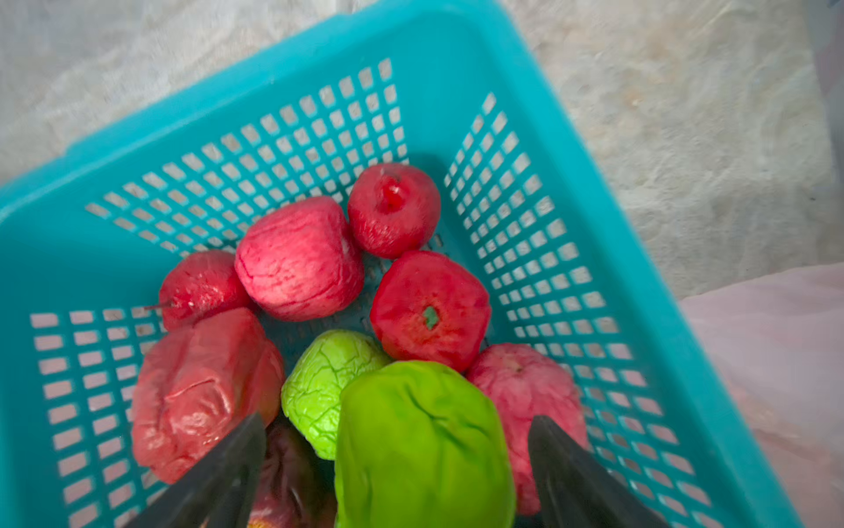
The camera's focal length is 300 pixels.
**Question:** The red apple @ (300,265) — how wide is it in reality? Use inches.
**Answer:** About 2.6 inches

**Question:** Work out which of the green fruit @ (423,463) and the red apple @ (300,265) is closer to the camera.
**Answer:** The green fruit

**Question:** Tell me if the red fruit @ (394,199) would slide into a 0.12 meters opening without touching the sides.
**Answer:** Yes

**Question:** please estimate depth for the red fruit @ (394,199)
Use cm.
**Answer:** About 17.6 centimeters

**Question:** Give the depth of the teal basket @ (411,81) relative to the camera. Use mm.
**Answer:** About 156 millimeters

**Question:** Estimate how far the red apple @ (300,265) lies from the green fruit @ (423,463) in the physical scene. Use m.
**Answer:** About 0.110 meters

